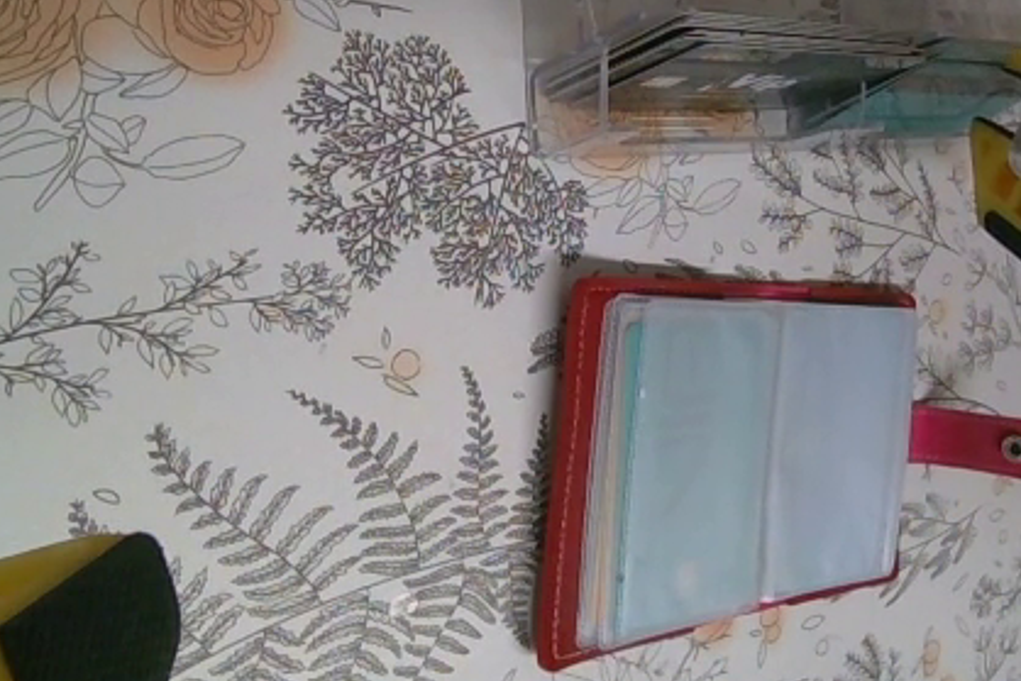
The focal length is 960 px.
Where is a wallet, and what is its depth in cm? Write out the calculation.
Position in the image: (743, 430)
Opposite edges: (790, 602), (801, 283)
Apparent span = √((801 − 790)² + (602 − 283)²) = 319 px
Physical span ≈ 10.1 cm
Distance from the camera = focal length × physical span / apparent span = 960 × 10.1 / 319 = 30.4 cm
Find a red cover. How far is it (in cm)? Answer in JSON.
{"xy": [944, 438], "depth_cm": 35.2}
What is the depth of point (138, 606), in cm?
8.8
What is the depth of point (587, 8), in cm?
25.6
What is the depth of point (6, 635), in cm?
7.1
